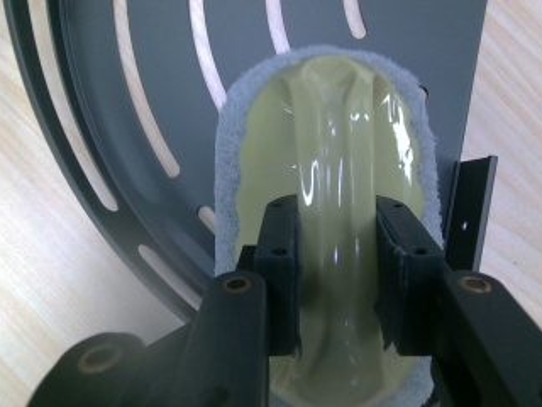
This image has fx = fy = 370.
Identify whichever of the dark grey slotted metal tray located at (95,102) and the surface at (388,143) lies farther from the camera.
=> the dark grey slotted metal tray located at (95,102)
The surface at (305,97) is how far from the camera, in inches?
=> 3.5 inches
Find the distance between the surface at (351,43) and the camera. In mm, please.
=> 187 millimetres
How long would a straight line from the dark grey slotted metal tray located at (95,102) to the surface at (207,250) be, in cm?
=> 9.7 centimetres
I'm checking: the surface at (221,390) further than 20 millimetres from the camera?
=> yes
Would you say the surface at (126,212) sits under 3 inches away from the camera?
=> no
